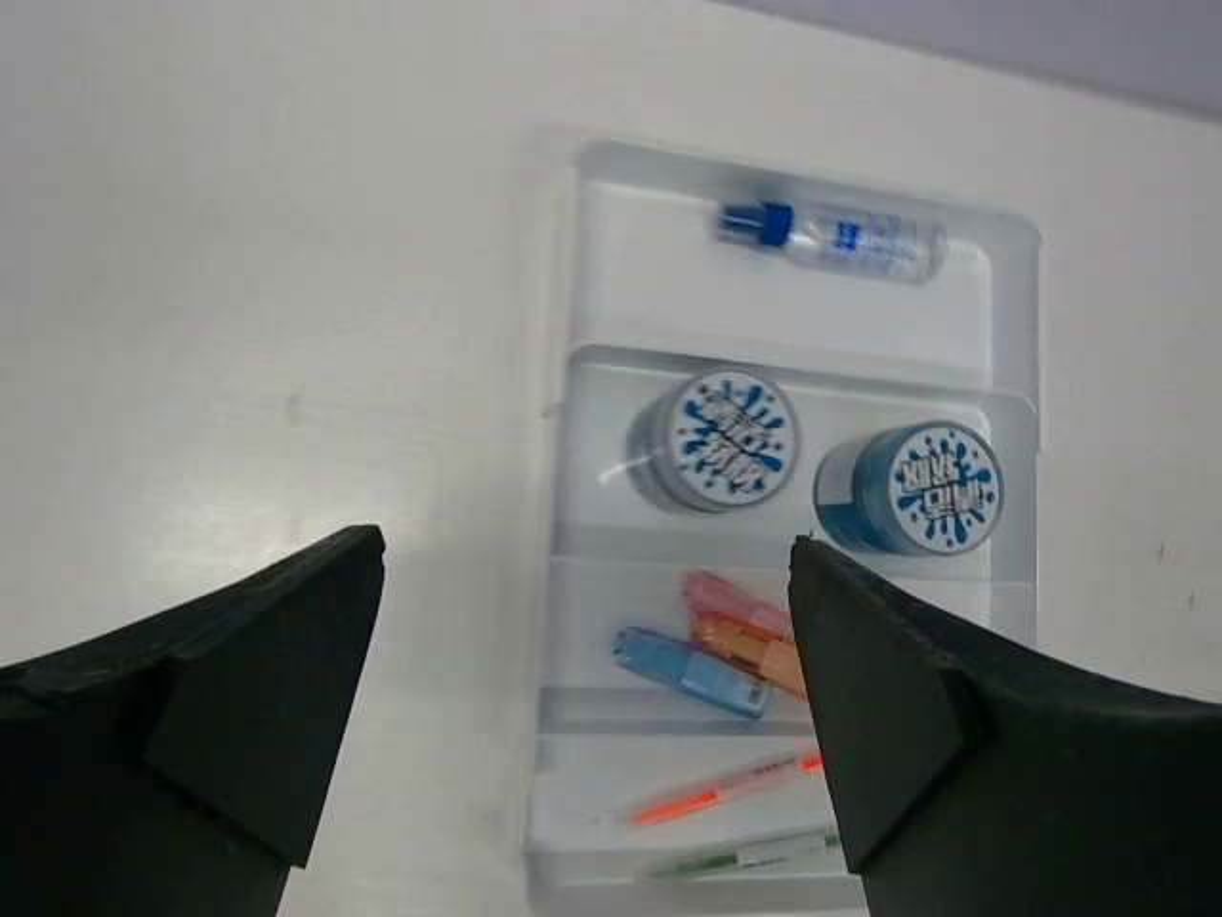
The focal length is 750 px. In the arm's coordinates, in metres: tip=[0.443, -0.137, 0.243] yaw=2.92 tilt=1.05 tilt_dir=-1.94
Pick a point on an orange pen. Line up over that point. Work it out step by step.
Orange pen: pixel (774, 772)
Spot straight below the gripper: (490, 566)
Gap right in the image ≈ 0.148 m
Gap up in the image ≈ -0.105 m
Image right, in the arm's axes = (cos(yaw), sin(yaw)) = (cos(2.92), sin(2.92)) = (-0.976, 0.220)
Image up, in the arm's axes = (-sin(yaw), cos(yaw)) = (-0.220, -0.976)
Move = gap right × image right + gap up × image up = 0.148 × (-0.976, 0.220) + (-0.105) × (-0.220, -0.976) = (-0.121, 0.135) m
New position = tip + move = (0.443, -0.137) + (-0.121, 0.135) = (0.322, -0.002) m
Distance to move = √((-0.121)² + 0.135²) = 0.181 m
Already lined up (within 0.02 m)? 0.181 ≥ 0.02, so no
